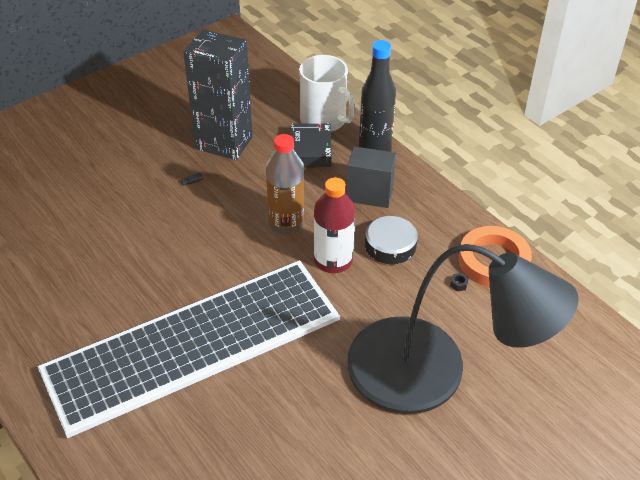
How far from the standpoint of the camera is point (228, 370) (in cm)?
135.7

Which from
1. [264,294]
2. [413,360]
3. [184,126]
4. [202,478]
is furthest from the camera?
[184,126]

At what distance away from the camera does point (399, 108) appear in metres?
3.212

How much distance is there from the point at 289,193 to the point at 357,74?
76.65 inches

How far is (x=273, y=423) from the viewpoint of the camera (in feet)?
4.252

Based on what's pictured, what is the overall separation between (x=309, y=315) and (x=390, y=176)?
289mm

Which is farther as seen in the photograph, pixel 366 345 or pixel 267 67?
pixel 267 67

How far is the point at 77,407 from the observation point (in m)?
1.296

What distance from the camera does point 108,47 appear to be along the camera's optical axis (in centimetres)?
183.9

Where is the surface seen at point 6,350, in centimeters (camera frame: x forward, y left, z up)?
(138.0, 46.9, -16.5)

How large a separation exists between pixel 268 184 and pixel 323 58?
1.130ft

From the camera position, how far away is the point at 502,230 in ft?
5.000

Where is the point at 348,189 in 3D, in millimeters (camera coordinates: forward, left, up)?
(1580, -49, 87)

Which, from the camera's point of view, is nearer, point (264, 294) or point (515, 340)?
point (515, 340)

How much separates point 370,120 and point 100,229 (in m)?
0.499

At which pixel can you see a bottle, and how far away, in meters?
(334, 228), 1.413 meters

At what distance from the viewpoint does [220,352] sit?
1.359 metres

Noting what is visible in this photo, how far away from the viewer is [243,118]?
1648 mm
